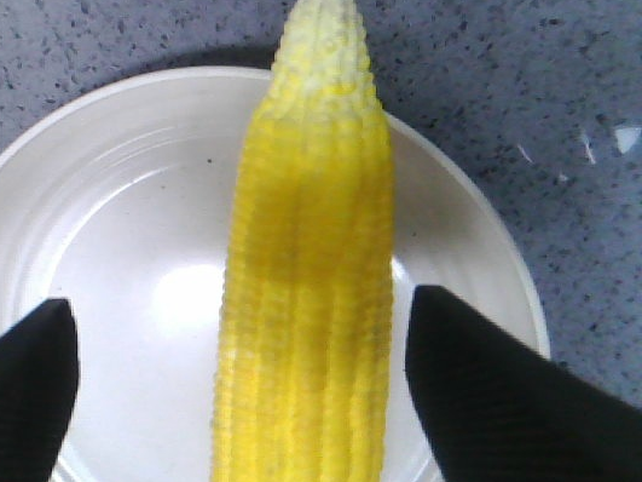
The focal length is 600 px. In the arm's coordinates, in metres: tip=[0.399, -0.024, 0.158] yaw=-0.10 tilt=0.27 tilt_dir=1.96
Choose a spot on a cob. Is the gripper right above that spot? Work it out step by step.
Cob: pixel (301, 380)
Where the gripper would land: (255, 286)
Offset right in the image: about 0.012 m
Offset up in the image: about -0.022 m
Image right, in the arm's axes = (cos(yaw), sin(yaw)) = (cos(-0.10), sin(-0.10)) = (0.995, -0.100)
Image up, in the arm's axes = (-sin(yaw), cos(yaw)) = (0.100, 0.995)
Move = offset right * image right + offset up * image up = 0.012 * (0.995, -0.100) + (-0.022) * (0.100, 0.995) = (0.010, -0.023) m
Target = tip + move = (0.399, -0.024) + (0.010, -0.023) = (0.409, -0.047) m
Distance to move = sqrt(0.010^2 + (-0.023)^2) = 0.025 m
Lined up (within 0.02 m)? 0.025 >= 0.02, so no
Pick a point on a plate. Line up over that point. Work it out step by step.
Plate: pixel (103, 211)
Where the gripper would land: (255, 286)
Offset right in the image: about -0.055 m
Offset up in the image: about 0.009 m
Image right, in the arm's axes = (cos(yaw), sin(yaw)) = (cos(-0.10), sin(-0.10)) = (0.995, -0.100)
Image up, in the arm's axes = (-sin(yaw), cos(yaw)) = (0.100, 0.995)
Move = offset right * image right + offset up * image up = -0.055 * (0.995, -0.100) + 0.009 * (0.100, 0.995) = (-0.054, 0.014) m
Target = tip + move = (0.399, -0.024) + (-0.054, 0.014) = (0.345, -0.010) m
Distance to move = sqrt((-0.054)^2 + 0.014^2) = 0.056 m
Lined up to begin with (within 0.02 m)? 0.056 >= 0.02, so no
